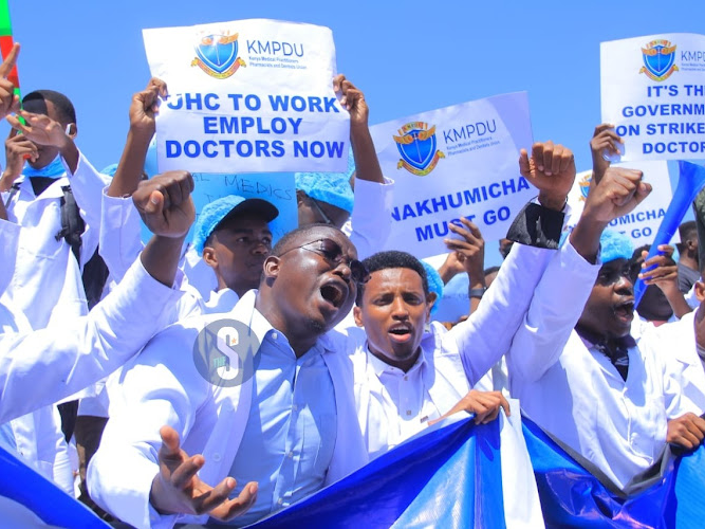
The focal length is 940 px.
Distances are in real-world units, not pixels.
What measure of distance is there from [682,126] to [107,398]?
3.97 meters

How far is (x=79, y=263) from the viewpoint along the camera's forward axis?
546 cm

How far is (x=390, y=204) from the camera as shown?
504 cm

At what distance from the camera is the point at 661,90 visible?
20.2 ft

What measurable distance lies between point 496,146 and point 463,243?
26.0 inches

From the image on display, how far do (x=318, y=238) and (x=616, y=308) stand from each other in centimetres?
159

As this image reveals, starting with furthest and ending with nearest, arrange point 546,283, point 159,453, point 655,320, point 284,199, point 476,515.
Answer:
point 655,320, point 284,199, point 546,283, point 476,515, point 159,453

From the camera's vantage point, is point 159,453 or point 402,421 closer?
point 159,453

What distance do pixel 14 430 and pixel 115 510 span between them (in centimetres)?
158

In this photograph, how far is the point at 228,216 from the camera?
4670 millimetres

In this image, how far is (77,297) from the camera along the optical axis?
17.1 feet

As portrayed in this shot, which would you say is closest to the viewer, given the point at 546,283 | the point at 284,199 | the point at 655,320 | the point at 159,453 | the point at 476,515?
the point at 159,453

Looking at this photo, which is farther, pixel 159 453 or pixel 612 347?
pixel 612 347

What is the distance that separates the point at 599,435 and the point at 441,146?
2.29 meters

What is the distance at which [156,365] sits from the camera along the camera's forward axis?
3.12m

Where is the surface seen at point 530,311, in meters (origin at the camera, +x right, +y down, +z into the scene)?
(0.74, 0.20, 3.93)

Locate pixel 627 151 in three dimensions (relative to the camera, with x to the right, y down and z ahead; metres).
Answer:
(1.71, -0.70, 5.89)

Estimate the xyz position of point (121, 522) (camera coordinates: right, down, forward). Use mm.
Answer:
(-827, 919, 3345)

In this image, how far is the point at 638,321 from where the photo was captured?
476cm

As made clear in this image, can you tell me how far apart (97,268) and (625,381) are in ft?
10.3

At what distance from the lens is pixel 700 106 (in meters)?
6.29

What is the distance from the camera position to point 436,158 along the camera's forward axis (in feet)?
18.7

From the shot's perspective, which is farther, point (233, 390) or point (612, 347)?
point (612, 347)
